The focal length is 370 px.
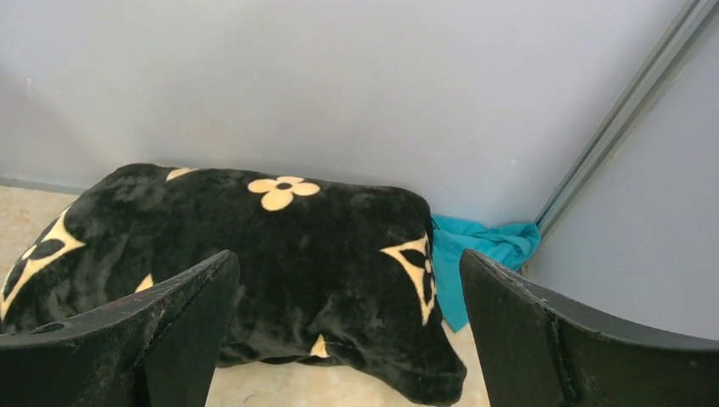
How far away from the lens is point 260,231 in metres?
0.502

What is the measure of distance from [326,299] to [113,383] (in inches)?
16.43

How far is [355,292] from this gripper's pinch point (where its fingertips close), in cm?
34.4

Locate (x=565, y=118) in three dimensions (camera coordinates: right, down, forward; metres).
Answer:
(0.315, -0.134, 0.557)

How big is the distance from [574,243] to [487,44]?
1.194ft

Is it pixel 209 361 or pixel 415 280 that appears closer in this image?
pixel 209 361

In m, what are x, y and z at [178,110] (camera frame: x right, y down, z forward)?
(-0.314, -0.165, 0.630)

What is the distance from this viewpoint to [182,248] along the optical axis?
1.588 ft

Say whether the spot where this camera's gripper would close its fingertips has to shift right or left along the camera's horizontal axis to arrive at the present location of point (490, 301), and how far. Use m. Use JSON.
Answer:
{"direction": "right", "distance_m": 0.046}

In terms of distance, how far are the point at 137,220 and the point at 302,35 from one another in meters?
0.345

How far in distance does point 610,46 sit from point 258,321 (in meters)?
0.584

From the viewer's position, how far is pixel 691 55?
43.1 centimetres

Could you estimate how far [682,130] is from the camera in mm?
431

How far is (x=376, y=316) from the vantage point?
1.557 ft

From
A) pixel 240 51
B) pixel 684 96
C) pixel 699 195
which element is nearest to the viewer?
pixel 699 195

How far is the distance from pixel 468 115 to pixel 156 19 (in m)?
0.480

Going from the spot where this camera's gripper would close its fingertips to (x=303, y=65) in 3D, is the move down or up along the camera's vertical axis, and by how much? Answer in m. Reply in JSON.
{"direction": "up", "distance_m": 0.229}

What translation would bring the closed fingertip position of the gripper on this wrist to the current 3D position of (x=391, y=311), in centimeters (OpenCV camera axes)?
(4.5, 11.6, 32.5)

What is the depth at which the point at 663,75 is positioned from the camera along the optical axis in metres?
0.460

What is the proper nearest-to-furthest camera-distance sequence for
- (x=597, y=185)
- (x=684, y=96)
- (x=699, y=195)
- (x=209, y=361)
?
(x=209, y=361) < (x=699, y=195) < (x=684, y=96) < (x=597, y=185)

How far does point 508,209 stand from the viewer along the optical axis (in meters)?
0.718

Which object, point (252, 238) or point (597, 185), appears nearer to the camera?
point (252, 238)

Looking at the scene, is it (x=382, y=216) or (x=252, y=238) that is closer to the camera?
(x=252, y=238)

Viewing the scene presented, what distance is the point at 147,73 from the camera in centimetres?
58.1

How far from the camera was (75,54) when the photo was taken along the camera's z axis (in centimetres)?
57.2

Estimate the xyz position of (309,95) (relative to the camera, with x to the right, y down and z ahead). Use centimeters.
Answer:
(-8.0, -17.5, 58.0)

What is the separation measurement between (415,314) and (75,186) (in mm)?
789
